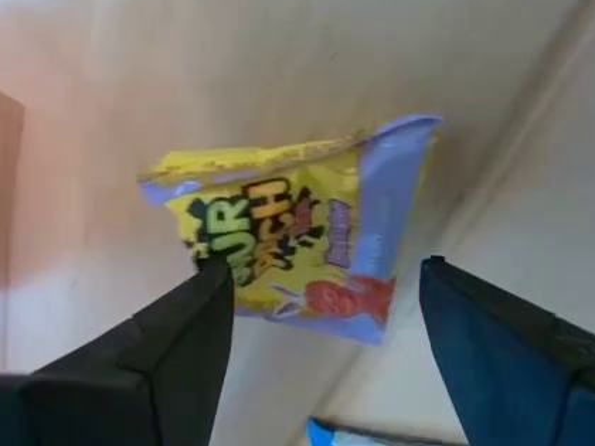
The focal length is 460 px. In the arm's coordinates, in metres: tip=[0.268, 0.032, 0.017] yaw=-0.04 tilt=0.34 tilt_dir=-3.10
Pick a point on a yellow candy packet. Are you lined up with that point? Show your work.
Yellow candy packet: pixel (293, 208)
Spot straight below the gripper: (337, 262)
Error right in the picture ≈ -0.011 m
Error up in the picture ≈ 0.015 m
Picture right, in the arm's axes = (cos(yaw), sin(yaw)) = (cos(-0.04), sin(-0.04)) = (0.999, -0.040)
Picture up, in the arm's axes = (-sin(yaw), cos(yaw)) = (0.040, 0.999)
Move = error right × picture right + error up × picture up = -0.011 × (0.999, -0.040) + 0.015 × (0.040, 0.999) = (-0.010, 0.015) m
New position = tip + move = (0.268, 0.032) + (-0.010, 0.015) = (0.258, 0.047) m
Distance to move = √((-0.010)² + 0.015²) = 0.018 m
Lined up (within 0.02 m)? 0.018 < 0.02, so yes
